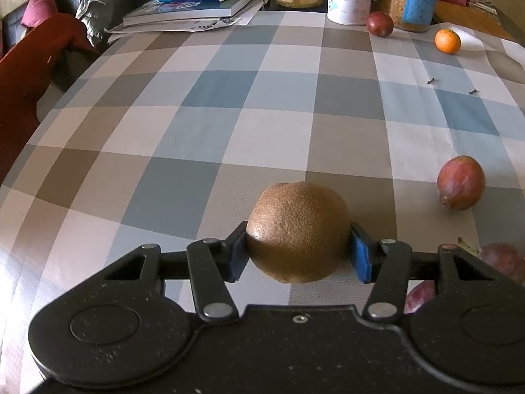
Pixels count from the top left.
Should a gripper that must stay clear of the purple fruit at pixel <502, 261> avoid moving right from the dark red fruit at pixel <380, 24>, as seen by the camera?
yes
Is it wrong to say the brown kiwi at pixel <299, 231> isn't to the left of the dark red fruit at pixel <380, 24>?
yes
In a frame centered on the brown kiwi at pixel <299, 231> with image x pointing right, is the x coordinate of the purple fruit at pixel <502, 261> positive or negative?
positive
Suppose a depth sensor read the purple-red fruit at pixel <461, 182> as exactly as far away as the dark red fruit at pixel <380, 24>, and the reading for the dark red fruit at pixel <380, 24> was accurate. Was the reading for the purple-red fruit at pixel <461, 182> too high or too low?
too high
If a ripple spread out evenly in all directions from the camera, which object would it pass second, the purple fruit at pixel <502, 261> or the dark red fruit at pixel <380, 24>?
the dark red fruit
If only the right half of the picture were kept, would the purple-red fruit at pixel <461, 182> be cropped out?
no
